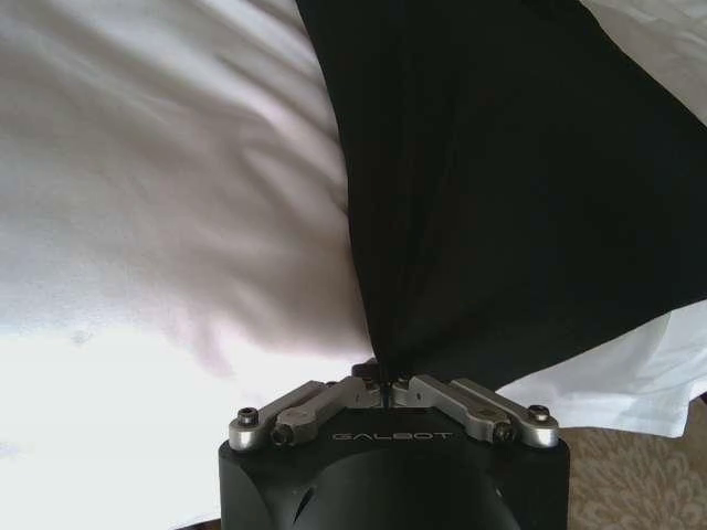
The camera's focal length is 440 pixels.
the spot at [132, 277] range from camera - 167mm
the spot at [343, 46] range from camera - 279mm
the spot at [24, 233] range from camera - 150mm
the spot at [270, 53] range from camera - 246mm
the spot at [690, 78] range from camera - 614mm
